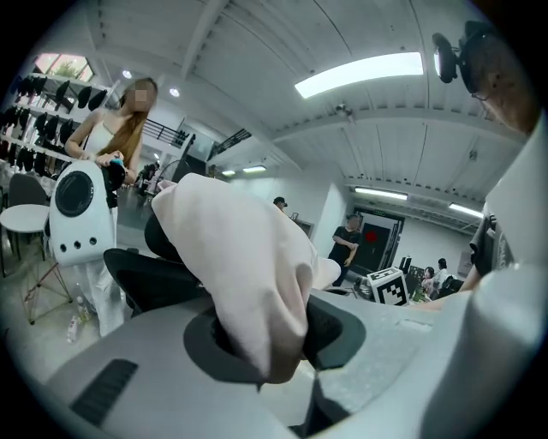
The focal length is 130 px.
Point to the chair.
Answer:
(151, 282)

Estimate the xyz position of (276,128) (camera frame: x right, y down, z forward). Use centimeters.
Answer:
(7.6, -188.7, 232.8)

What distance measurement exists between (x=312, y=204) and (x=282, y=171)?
4.718ft

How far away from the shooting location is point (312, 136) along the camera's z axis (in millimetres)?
2186

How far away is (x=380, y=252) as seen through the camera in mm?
4017

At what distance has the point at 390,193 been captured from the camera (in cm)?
236.1

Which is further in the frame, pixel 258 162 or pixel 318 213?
pixel 258 162

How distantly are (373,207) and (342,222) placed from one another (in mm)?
1438

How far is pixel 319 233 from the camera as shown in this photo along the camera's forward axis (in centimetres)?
291.3

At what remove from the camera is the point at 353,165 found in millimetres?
2594

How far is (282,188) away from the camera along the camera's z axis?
3.574 m

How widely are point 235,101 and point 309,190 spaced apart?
246.0 centimetres

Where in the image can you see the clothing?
[240,256]

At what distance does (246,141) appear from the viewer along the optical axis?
128.93 inches

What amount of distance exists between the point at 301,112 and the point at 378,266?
17.915 ft

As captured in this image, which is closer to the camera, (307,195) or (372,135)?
(372,135)

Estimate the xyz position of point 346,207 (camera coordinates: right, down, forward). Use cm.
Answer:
(226.1, -38.1, 369.5)

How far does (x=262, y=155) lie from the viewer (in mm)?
3509

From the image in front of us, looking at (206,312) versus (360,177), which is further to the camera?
(360,177)
